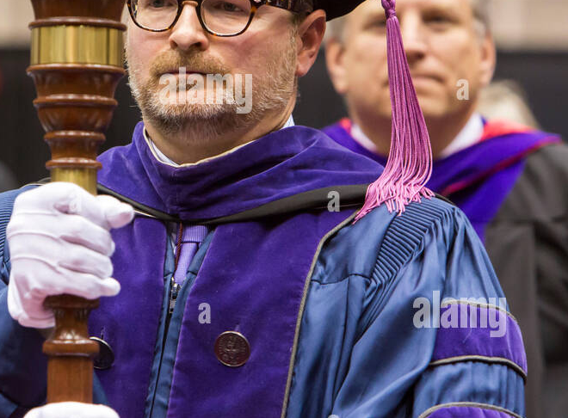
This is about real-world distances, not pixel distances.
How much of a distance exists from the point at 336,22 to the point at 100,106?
179 centimetres

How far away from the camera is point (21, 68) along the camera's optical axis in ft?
29.3

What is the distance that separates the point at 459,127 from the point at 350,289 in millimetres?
1457

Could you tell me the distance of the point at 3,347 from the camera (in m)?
2.03

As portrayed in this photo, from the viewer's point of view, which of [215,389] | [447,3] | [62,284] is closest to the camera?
[62,284]

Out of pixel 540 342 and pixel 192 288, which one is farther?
pixel 540 342

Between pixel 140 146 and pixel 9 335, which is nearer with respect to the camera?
pixel 9 335

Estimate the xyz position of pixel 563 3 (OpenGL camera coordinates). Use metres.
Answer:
(1.83, 1.35, -9.45)

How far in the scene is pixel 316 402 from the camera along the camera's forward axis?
7.43ft

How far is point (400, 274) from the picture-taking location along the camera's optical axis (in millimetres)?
2326

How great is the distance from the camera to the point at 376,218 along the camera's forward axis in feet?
7.94

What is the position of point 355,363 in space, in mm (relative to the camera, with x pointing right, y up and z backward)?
(109, -238, -2236)

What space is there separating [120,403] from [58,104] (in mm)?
606

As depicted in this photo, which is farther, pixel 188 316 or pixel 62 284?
pixel 188 316

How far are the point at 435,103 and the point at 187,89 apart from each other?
1.29 meters

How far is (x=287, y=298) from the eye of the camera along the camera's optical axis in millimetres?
2333

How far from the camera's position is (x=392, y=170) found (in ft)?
8.26

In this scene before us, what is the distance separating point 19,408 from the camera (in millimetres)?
2069

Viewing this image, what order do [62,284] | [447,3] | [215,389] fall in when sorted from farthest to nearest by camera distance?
[447,3] > [215,389] > [62,284]

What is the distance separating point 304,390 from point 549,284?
5.13ft

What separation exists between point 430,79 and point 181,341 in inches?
55.1

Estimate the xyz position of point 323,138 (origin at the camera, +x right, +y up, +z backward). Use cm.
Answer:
(7, 13, -259)

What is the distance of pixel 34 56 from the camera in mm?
1925
